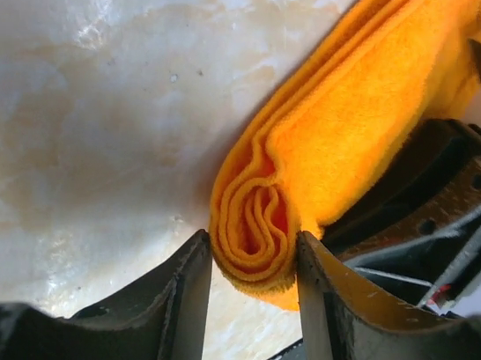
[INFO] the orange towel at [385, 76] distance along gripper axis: 64 millimeters
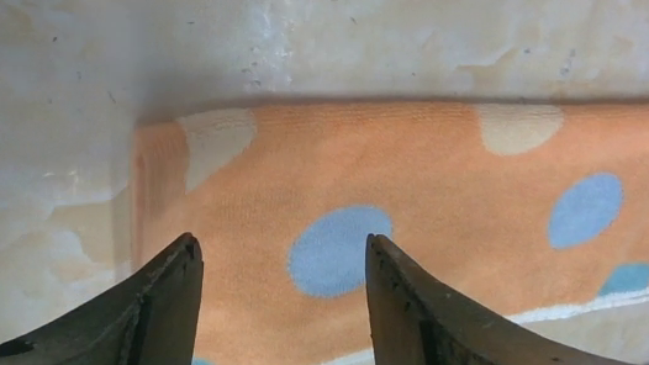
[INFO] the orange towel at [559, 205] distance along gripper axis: 73 millimeters
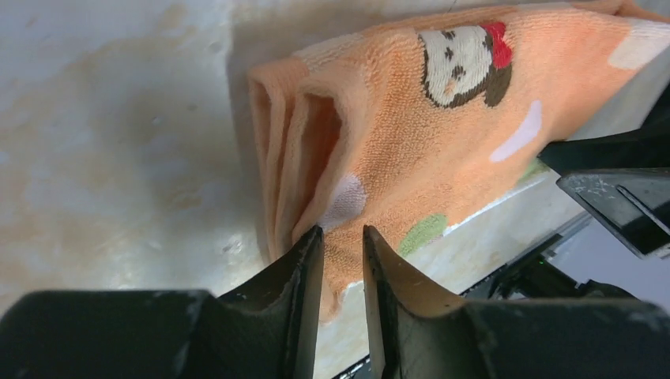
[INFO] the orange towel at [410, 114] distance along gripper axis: 15 millimeters
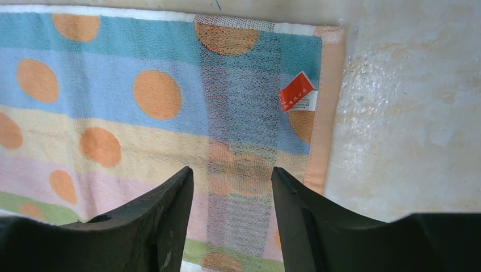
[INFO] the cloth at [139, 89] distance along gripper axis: 90 millimeters
